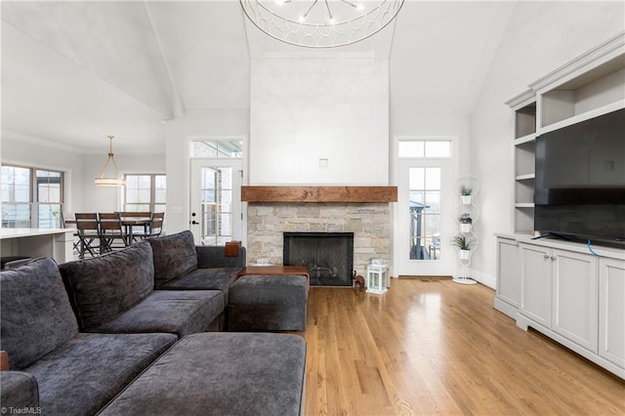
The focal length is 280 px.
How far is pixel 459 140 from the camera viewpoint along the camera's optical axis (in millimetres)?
4539

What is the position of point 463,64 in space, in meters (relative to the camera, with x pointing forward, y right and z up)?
(4.08, 2.19, 2.08)

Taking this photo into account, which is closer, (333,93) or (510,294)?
(510,294)

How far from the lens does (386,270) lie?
12.8 ft

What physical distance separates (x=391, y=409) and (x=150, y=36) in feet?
16.4

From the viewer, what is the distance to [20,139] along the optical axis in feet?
18.7

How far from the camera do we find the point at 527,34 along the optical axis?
341cm

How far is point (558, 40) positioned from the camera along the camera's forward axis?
301 centimetres

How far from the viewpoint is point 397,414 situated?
153cm

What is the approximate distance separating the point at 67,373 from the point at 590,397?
9.01ft

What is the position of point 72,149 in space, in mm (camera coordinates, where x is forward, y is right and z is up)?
(6895, -5895, 1429)

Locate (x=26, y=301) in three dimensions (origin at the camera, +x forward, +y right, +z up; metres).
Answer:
(1.23, -1.25, -0.41)

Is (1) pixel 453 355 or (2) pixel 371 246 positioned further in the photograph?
(2) pixel 371 246

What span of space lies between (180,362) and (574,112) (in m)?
3.69

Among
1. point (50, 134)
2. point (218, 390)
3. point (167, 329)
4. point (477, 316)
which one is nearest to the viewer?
point (218, 390)

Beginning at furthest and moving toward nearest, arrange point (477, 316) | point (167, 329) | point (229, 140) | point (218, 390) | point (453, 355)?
point (229, 140) > point (477, 316) > point (453, 355) > point (167, 329) > point (218, 390)

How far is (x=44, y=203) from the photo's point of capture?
650cm

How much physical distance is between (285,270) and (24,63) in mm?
3568

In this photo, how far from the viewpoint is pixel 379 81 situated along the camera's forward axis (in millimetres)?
4121

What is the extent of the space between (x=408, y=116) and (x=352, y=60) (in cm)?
128

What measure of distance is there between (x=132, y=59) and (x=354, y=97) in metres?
3.04

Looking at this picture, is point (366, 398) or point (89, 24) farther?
point (89, 24)

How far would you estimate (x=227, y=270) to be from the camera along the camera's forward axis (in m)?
2.98
